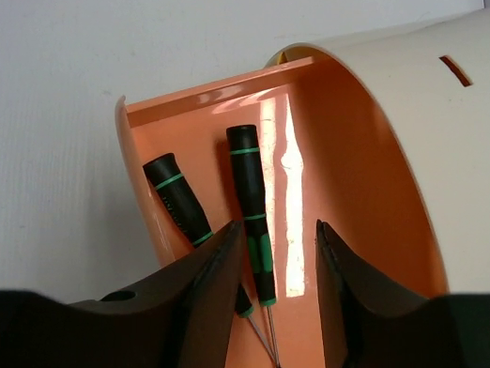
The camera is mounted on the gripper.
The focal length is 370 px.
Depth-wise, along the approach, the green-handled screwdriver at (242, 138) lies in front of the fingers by 2.6 in.
